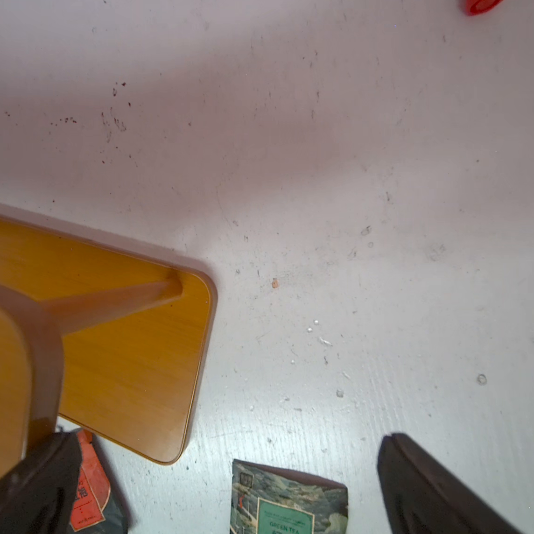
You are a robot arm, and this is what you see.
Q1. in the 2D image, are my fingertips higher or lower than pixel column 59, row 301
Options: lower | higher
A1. lower

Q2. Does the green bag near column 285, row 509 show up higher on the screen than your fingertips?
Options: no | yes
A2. no

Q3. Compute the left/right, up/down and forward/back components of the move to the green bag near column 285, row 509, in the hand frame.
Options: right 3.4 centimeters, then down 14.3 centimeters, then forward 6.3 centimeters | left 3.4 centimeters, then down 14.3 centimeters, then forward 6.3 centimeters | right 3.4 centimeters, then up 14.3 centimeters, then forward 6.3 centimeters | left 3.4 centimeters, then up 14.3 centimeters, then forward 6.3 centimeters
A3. right 3.4 centimeters, then down 14.3 centimeters, then forward 6.3 centimeters

